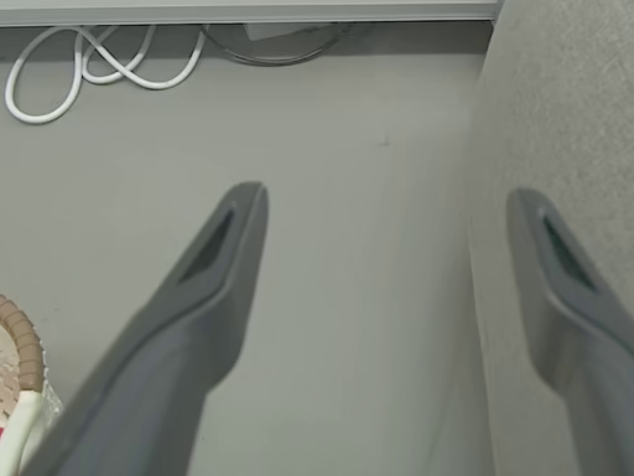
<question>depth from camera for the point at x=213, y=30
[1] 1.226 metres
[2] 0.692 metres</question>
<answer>2</answer>
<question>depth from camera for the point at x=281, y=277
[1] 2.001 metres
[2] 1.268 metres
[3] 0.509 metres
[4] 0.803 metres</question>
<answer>3</answer>
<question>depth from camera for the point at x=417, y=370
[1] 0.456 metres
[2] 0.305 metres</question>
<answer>1</answer>
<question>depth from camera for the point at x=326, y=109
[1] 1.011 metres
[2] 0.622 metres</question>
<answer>2</answer>
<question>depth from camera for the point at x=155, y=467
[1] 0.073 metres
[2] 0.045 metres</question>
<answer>1</answer>
